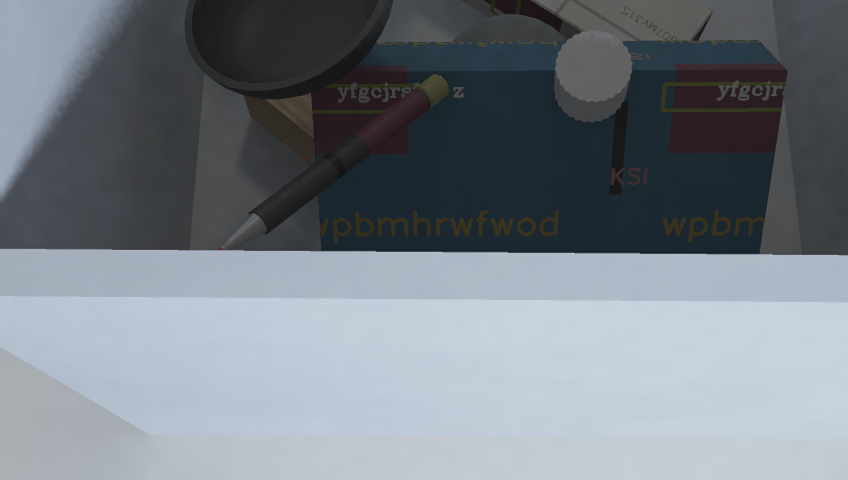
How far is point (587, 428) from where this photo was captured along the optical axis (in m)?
0.420

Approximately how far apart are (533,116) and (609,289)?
161 mm

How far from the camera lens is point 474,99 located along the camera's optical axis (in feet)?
1.262

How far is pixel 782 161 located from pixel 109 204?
0.306m

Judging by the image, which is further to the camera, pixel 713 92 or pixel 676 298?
pixel 713 92

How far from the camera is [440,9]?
0.508 metres

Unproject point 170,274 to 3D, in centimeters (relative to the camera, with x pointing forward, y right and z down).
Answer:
(23.7, -5.8, 0.8)

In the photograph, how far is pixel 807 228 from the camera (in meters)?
0.462

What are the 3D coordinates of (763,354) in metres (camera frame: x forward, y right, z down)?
(0.288, 0.095, 0.032)

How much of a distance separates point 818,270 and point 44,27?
8.33 inches

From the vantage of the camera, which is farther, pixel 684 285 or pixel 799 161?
pixel 799 161

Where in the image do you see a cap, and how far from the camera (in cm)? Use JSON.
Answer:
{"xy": [592, 75], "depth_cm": 35.4}

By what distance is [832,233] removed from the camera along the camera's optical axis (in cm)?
43.4

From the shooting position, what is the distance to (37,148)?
281 millimetres

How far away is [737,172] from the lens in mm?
396

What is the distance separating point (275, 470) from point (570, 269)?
0.790 ft

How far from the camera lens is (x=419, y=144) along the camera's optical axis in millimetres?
393

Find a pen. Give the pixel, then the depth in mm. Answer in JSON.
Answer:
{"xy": [337, 162], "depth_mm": 348}

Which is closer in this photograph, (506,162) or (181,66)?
(506,162)
